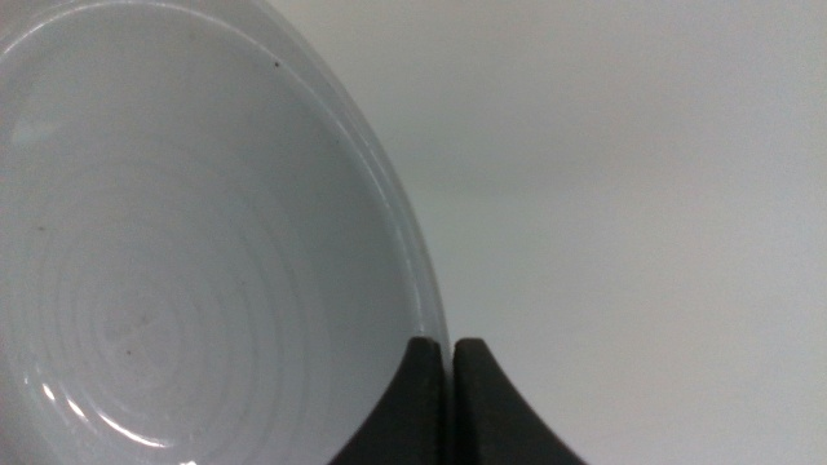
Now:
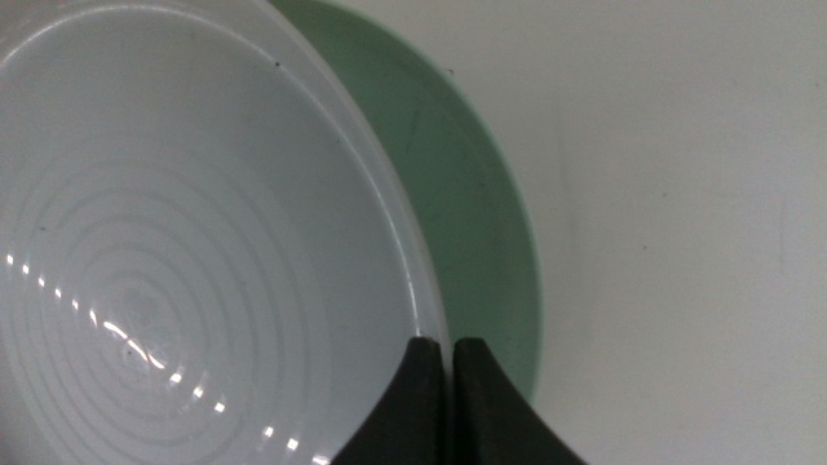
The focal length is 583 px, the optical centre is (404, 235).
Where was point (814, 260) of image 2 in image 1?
hidden
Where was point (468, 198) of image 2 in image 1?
hidden
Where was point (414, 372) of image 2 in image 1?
on the gripper
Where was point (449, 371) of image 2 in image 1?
on the gripper
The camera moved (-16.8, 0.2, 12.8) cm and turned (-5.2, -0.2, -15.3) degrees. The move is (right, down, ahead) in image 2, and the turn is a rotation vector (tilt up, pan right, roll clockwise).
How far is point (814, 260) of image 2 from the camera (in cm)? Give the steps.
Match in image 1: hidden, so can't triangulate
Depth by eye ≈ 15.0 cm
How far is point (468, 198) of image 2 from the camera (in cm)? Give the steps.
Match in image 1: hidden, so can't triangulate
Depth by eye ≈ 17.3 cm
